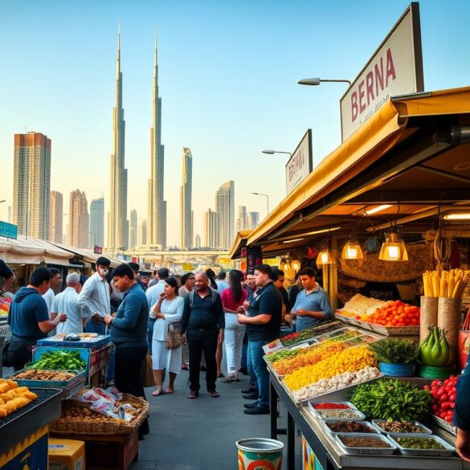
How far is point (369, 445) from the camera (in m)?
2.943
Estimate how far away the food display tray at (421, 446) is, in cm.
291.6
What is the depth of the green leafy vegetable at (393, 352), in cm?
420.7
